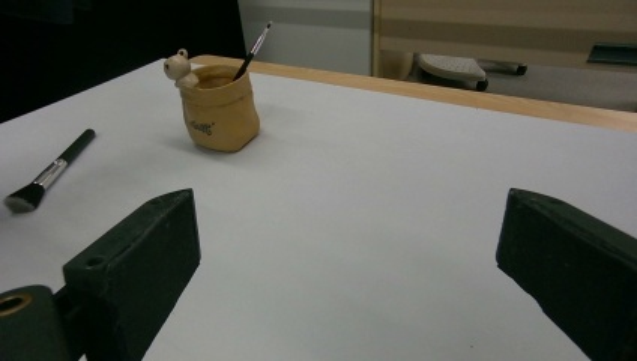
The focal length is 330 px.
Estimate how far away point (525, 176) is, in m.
0.298
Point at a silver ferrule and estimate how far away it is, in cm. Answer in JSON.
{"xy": [47, 176], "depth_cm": 34.5}
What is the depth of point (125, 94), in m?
0.536
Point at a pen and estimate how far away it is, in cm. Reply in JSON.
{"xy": [244, 65], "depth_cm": 35.3}
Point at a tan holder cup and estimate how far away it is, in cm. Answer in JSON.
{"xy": [218, 101], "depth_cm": 33.1}
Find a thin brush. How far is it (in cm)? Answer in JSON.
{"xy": [23, 200], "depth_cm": 31.2}
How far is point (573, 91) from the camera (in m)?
1.695
